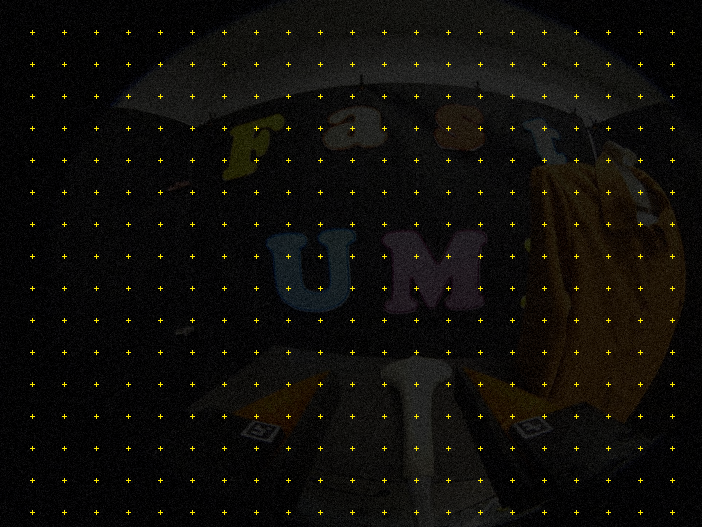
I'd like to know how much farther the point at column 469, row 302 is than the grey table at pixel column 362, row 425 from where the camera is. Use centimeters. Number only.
48.4
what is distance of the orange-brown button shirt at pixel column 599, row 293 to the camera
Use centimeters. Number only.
18.9
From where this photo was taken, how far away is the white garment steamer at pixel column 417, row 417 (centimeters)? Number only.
22.2
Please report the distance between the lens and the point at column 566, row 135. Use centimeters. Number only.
60.1
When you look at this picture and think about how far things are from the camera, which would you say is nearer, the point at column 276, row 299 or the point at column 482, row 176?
point at column 482, row 176
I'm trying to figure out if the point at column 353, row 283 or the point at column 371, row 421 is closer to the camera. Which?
point at column 371, row 421
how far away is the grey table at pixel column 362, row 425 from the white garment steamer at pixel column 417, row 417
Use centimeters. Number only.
8.8
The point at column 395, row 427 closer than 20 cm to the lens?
No
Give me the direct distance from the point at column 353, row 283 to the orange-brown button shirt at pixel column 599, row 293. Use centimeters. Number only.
71.5
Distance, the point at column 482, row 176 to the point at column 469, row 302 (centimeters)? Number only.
53.0
